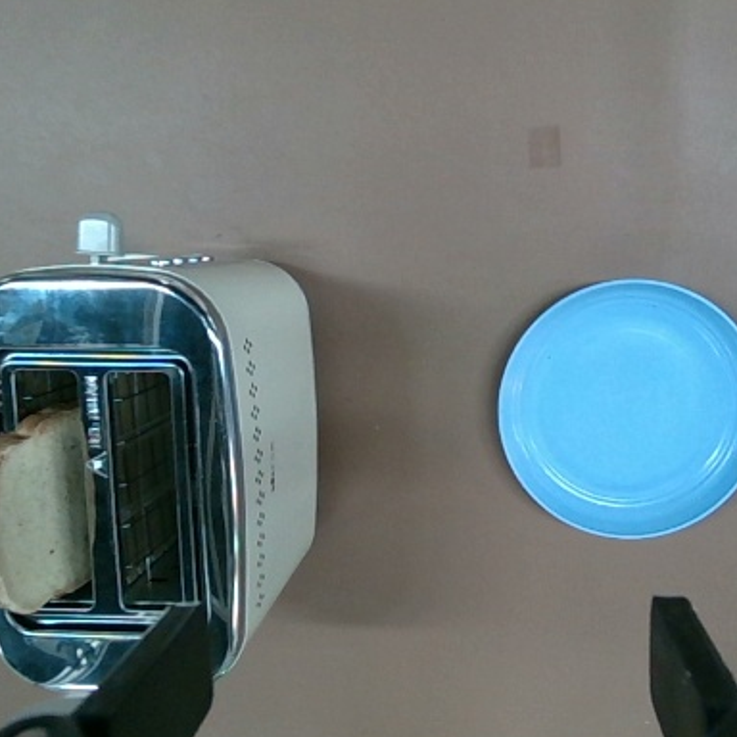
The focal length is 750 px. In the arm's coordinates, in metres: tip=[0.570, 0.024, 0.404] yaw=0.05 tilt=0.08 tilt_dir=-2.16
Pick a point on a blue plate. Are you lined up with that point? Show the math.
Blue plate: pixel (632, 404)
Spot straight below the gripper: (496, 334)
Offset right in the picture ≈ 0.103 m
Offset up in the picture ≈ -0.054 m
Picture right, in the arm's axes = (cos(yaw), sin(yaw)) = (cos(0.05), sin(0.05)) = (0.999, 0.050)
Picture up, in the arm's axes = (-sin(yaw), cos(yaw)) = (-0.050, 0.999)
Move = offset right · picture right + offset up · picture up = 0.103 · (0.999, 0.050) + (-0.054) · (-0.050, 0.999) = (0.106, -0.049) m
Target = tip + move = (0.570, 0.024) + (0.106, -0.049) = (0.676, -0.025) m
Distance to move = √(0.106² + (-0.049)²) = 0.117 m
Lined up (within 0.02 m)? 0.117 ≥ 0.02, so no
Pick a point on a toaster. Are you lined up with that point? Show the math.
Toaster: pixel (179, 356)
Spot straight below the gripper: (496, 334)
Offset right in the picture ≈ -0.163 m
Offset up in the picture ≈ 0.017 m, ignoring height (the point only appears below the landing spot because of the viewpoint)
Picture right, in the arm's axes = (cos(yaw), sin(yaw)) = (cos(0.05), sin(0.05)) = (0.999, 0.050)
Picture up, in the arm's axes = (-sin(yaw), cos(yaw)) = (-0.050, 0.999)
Move = offset right · picture right + offset up · picture up = -0.163 · (0.999, 0.050) + 0.017 · (-0.050, 0.999) = (-0.164, 0.009) m
Target = tip + move = (0.570, 0.024) + (-0.164, 0.009) = (0.406, 0.033) m
Distance to move = √((-0.164)² + 0.009²) = 0.164 m
Lined up (within 0.02 m)? 0.164 ≥ 0.02, so no
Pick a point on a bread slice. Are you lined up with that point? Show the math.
Bread slice: pixel (25, 499)
Spot straight below the gripper: (496, 334)
Offset right in the picture ≈ -0.243 m
Offset up in the picture ≈ -0.055 m
Picture right, in the arm's axes = (cos(yaw), sin(yaw)) = (cos(0.05), sin(0.05)) = (0.999, 0.050)
Picture up, in the arm's axes = (-sin(yaw), cos(yaw)) = (-0.050, 0.999)
Move = offset right · picture right + offset up · picture up = -0.243 · (0.999, 0.050) + (-0.055) · (-0.050, 0.999) = (-0.240, -0.067) m
Target = tip + move = (0.570, 0.024) + (-0.240, -0.067) = (0.330, -0.043) m
Distance to move = √((-0.240)² + (-0.067)²) = 0.249 m
Lined up (within 0.02 m)? 0.249 ≥ 0.02, so no
